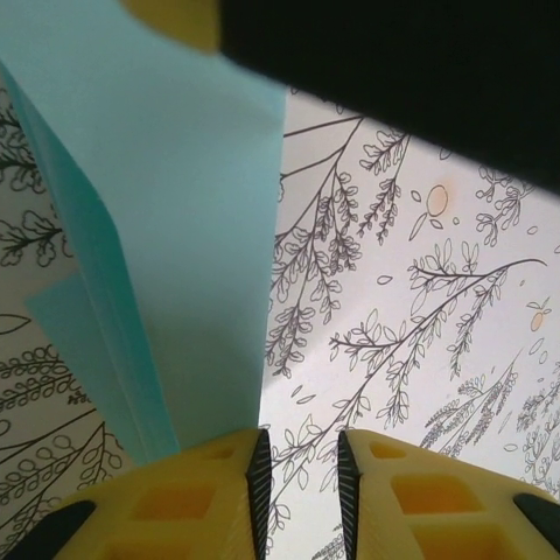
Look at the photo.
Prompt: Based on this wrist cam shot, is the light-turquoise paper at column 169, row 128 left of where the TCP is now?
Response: Yes

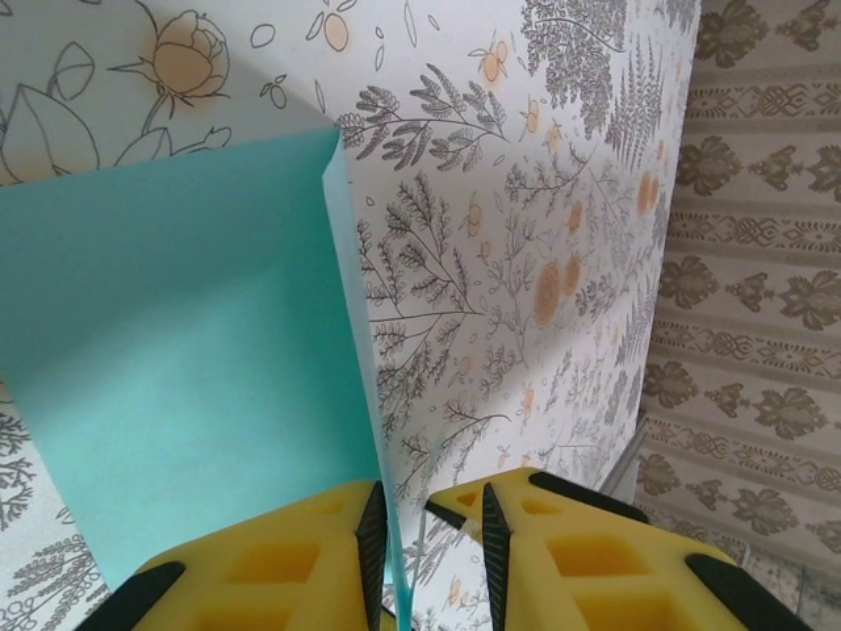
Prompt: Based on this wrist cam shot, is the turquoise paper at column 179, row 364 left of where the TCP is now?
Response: Yes

